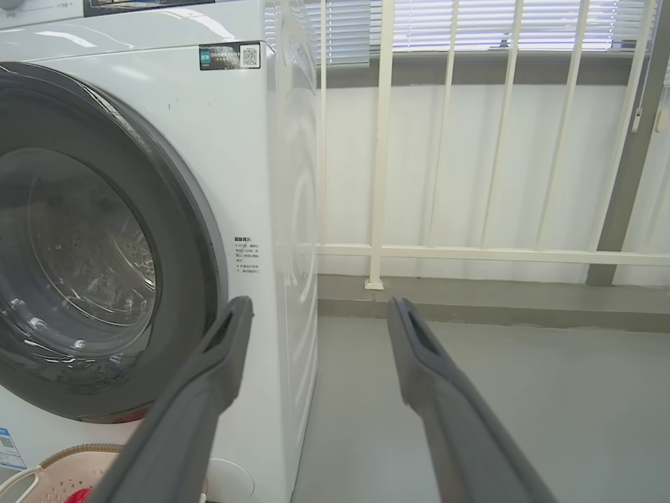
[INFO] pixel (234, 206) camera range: 39.4 centimeters.
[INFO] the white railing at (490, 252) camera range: 124.9 centimeters.
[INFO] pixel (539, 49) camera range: 110.5 centimeters.
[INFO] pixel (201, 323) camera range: 39.7 centimeters.
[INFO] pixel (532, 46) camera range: 110.5 centimeters.
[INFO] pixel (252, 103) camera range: 35.9 centimeters.
